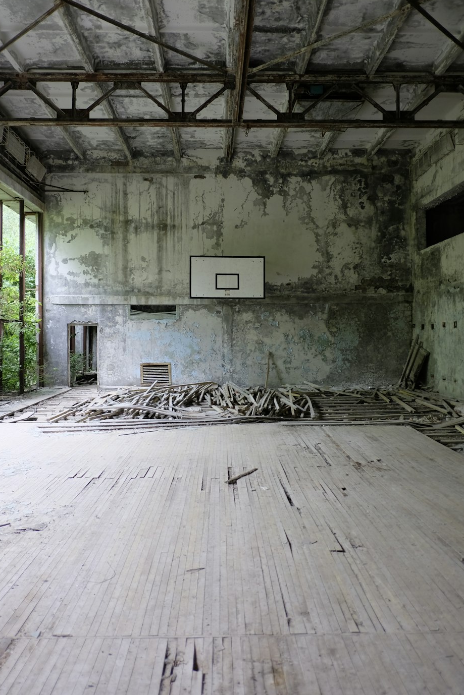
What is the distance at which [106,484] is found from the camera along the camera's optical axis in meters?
4.72

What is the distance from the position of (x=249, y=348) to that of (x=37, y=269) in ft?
19.8

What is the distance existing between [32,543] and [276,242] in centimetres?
1043

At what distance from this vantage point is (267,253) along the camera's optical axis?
12.5m

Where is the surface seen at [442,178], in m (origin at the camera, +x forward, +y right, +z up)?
(10.68, 4.85, 3.90)

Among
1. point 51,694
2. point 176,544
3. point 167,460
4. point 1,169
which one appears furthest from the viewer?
point 1,169

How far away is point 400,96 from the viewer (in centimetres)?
932

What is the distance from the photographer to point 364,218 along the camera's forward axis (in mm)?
12493

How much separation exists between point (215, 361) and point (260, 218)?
4066 mm

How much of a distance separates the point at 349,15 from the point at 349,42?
1.98 feet

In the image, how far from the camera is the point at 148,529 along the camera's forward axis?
141 inches

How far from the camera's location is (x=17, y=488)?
14.9 feet

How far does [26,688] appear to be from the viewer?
1.95 meters

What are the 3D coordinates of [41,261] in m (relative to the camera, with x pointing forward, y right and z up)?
(12.30, -5.07, 2.30)

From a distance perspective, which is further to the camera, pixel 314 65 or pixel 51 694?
pixel 314 65

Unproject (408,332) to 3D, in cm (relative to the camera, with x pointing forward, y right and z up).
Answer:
(1254, 475, 42)

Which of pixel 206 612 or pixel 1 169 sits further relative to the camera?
pixel 1 169

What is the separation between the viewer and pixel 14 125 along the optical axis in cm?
823

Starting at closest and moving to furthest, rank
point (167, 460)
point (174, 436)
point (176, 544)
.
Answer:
point (176, 544) < point (167, 460) < point (174, 436)

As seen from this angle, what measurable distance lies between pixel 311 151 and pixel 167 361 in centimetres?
674

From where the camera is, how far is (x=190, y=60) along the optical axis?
8036 mm

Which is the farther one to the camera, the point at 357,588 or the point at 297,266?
the point at 297,266

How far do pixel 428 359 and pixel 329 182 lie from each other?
534 centimetres
